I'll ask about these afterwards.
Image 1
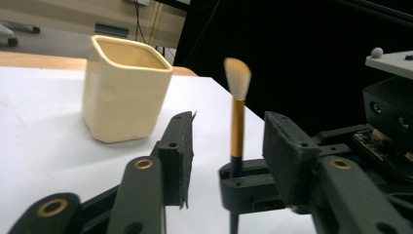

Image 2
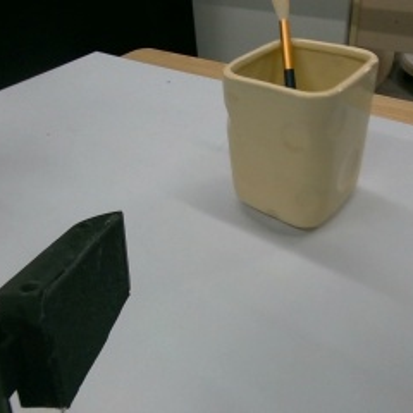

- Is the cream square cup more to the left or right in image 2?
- right
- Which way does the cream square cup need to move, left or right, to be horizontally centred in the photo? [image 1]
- right
